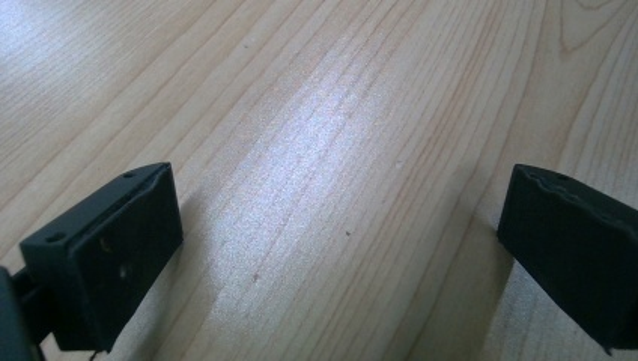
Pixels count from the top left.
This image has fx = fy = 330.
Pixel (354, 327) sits 8.6 centimeters from the camera.
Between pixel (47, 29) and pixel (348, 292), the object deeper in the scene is pixel (47, 29).
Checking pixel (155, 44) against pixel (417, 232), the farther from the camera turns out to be pixel (155, 44).
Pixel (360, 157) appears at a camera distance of 10.5 centimeters.
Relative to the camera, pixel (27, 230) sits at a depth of 9.4 centimeters.
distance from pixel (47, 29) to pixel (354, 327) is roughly 15.4 centimeters
